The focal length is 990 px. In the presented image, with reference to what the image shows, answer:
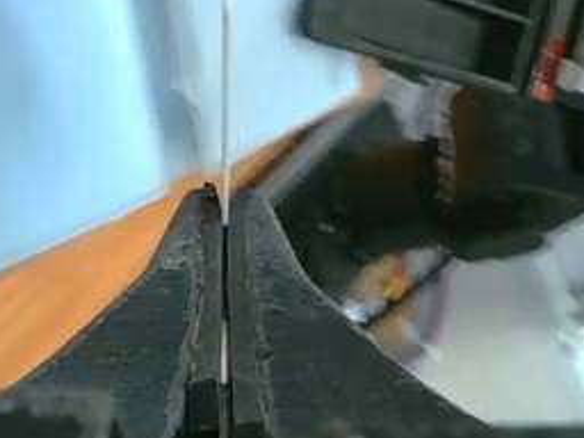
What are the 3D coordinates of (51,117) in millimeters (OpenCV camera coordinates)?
(-56, -24, 225)

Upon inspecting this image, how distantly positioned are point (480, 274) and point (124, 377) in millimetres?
679

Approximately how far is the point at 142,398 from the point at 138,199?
0.174 meters

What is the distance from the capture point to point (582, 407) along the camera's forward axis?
0.866 m

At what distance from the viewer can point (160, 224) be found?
455 mm

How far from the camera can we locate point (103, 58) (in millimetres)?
228

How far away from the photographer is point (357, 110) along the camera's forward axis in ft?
2.031

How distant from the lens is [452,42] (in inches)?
11.89

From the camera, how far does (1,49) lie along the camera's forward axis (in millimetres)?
211

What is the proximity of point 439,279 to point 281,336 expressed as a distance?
1.868ft

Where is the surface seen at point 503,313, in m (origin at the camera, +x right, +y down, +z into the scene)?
(0.156, 0.069, 0.762)

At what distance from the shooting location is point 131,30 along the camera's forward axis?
0.231 metres

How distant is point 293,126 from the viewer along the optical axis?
0.913 feet

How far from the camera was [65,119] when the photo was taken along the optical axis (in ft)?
0.745

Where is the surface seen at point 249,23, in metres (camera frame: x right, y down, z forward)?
(-0.012, -0.052, 0.259)

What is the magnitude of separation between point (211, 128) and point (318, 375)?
0.565 ft
